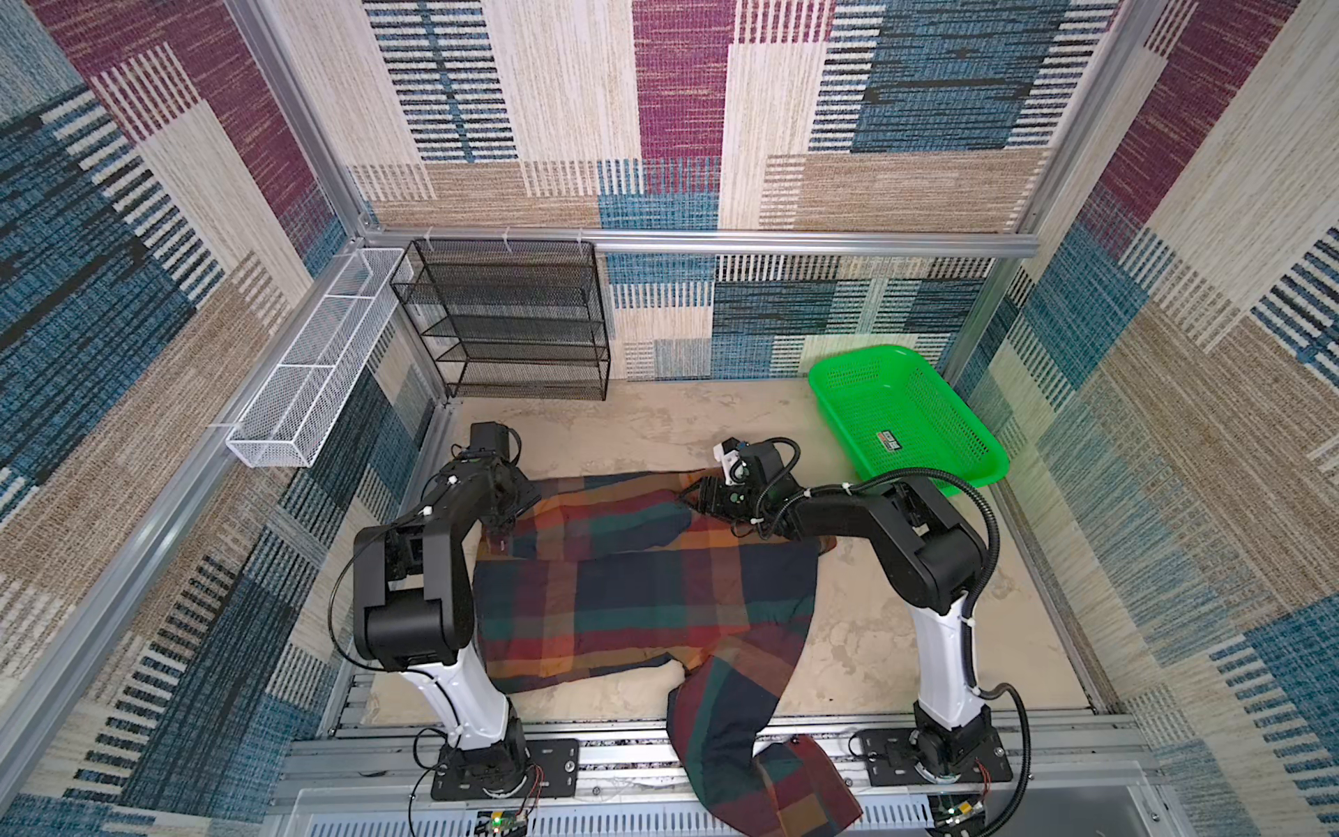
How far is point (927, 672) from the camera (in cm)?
64.3
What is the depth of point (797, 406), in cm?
119.9
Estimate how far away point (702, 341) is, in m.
1.19
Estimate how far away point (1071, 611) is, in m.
0.91
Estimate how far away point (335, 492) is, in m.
0.88
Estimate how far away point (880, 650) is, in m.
0.85
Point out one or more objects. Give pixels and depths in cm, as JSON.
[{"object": "white wire mesh tray", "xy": [298, 407], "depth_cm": 73.1}, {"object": "aluminium frame post", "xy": [1024, 234], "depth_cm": 96.3}, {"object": "aluminium back crossbar", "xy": [1024, 242], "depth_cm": 96.3}, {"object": "black wire mesh shelf", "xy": [496, 318], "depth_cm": 112.8}]
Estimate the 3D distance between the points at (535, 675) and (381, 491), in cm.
48.3
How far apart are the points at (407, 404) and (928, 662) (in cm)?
106.1
